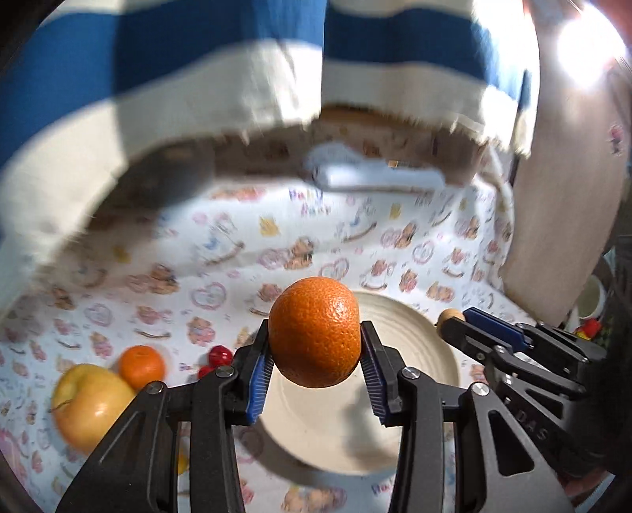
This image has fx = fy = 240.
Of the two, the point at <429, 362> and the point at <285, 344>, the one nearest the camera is the point at <285, 344>.
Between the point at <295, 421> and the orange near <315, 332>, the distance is 5.1 in.
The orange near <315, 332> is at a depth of 3.5 in.
